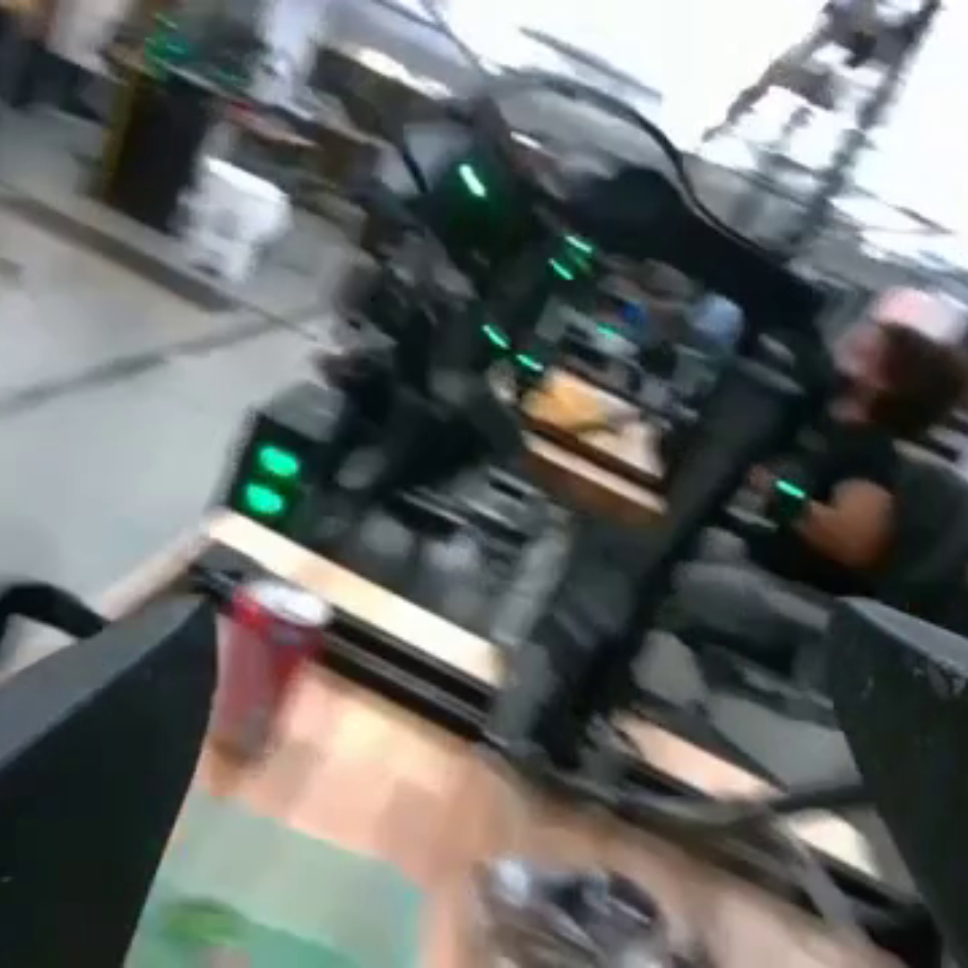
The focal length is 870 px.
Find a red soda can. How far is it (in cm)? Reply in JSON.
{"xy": [275, 617], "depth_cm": 61.0}
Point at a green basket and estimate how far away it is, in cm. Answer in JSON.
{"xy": [324, 902], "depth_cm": 56.3}
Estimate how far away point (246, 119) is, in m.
5.22
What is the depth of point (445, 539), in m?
2.86
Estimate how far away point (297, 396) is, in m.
2.41
